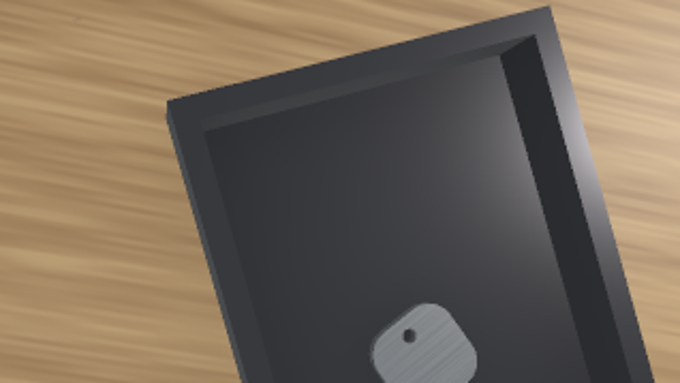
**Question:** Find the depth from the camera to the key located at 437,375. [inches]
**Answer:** 7.6 inches

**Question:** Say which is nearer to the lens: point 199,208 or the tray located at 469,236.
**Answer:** point 199,208

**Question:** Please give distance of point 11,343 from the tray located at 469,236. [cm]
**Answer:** 12.9 centimeters

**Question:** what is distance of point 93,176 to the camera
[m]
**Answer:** 0.180 meters

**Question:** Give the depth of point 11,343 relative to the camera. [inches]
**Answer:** 6.7 inches

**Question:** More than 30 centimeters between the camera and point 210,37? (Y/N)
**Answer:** N

